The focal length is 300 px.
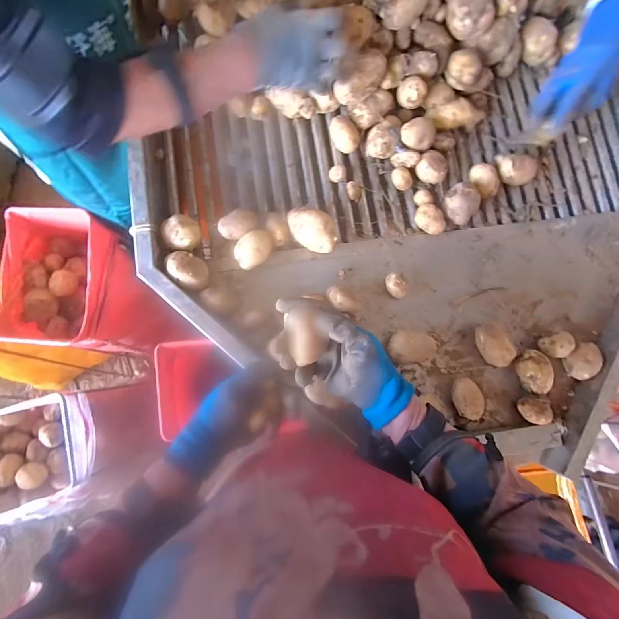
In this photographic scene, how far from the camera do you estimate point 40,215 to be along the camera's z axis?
0.698 meters

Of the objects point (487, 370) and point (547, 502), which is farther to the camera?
point (487, 370)

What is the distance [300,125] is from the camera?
581 millimetres

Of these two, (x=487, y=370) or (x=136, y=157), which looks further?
(x=487, y=370)

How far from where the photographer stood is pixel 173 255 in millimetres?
484

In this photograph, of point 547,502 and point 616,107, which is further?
point 616,107

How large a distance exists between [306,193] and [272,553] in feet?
1.731

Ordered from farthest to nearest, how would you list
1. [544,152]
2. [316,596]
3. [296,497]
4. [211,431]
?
[544,152] → [211,431] → [296,497] → [316,596]

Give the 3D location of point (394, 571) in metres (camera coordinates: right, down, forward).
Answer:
(0.052, 0.159, 0.185)

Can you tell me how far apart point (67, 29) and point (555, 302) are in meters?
0.861

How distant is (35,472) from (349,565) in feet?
2.363

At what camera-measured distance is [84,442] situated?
0.599 metres

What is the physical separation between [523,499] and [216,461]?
1.007ft

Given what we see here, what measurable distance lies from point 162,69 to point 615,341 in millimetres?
782

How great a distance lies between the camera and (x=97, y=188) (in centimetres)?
55.8

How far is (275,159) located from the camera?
1.880 feet

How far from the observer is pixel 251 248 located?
498 millimetres

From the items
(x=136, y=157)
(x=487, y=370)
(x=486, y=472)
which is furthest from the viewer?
(x=487, y=370)

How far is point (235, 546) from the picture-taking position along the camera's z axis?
0.214 m

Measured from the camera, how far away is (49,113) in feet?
0.999

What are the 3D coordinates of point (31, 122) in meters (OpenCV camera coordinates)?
(-0.280, -0.188, 0.307)

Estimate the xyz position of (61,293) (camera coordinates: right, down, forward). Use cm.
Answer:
(-57.3, -3.6, 70.3)

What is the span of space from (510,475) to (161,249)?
0.554 meters
